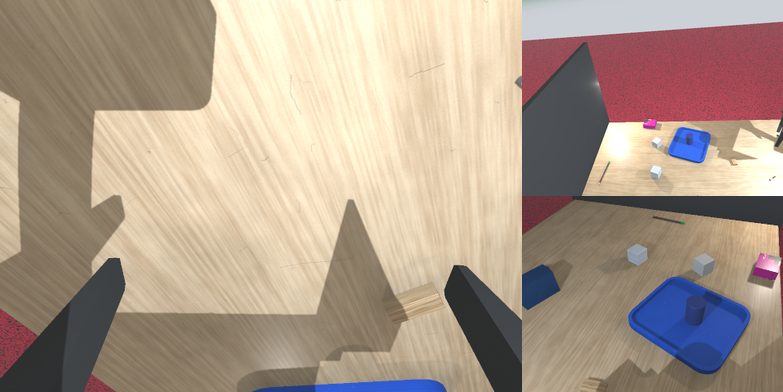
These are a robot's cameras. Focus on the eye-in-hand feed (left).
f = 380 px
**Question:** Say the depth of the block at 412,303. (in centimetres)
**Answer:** 29.4 cm

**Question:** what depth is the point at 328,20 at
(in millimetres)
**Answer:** 178 mm

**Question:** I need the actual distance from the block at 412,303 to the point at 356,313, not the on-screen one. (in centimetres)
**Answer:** 4.8 cm

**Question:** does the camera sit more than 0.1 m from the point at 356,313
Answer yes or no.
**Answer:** yes

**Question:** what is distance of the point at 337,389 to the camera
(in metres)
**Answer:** 0.388 m

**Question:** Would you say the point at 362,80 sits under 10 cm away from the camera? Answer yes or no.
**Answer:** no

